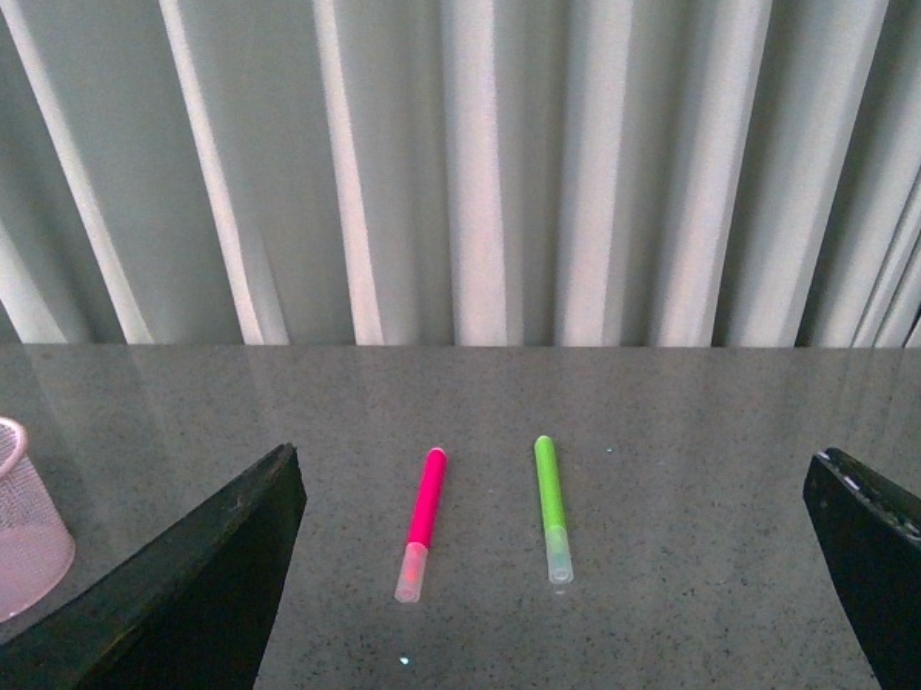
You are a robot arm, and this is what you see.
Along the tool axis, the pink pen located at (428, 493) sits beyond the tool tip by 10.1 inches.
The left/right displacement of the pink pen located at (428, 493) relative to the tool tip is 2.3 inches left.
In the tool frame, the up-or-down offset from the tool line to the pink pen located at (428, 493) is 10.5 inches down.
